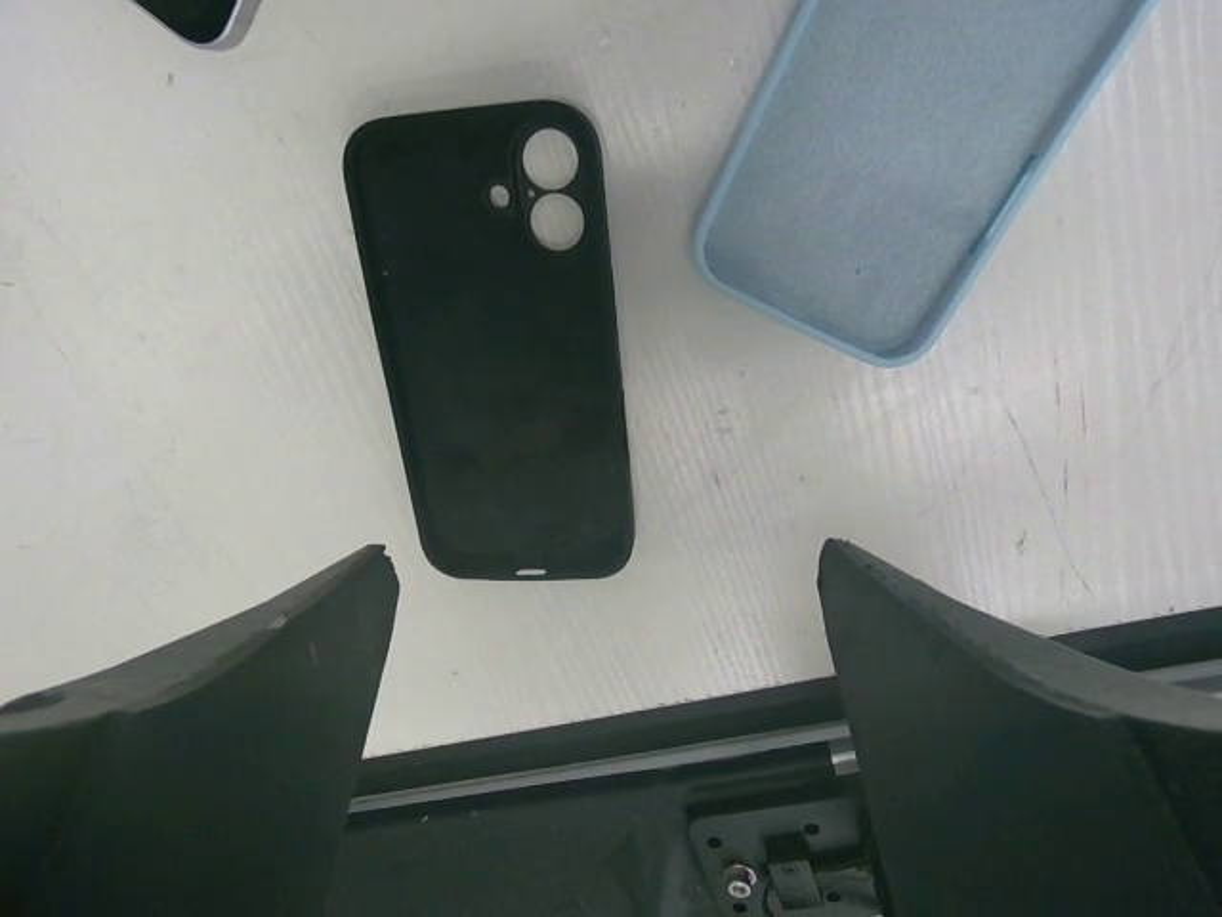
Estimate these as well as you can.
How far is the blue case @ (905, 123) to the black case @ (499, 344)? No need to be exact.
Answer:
Best guess: 5 inches.
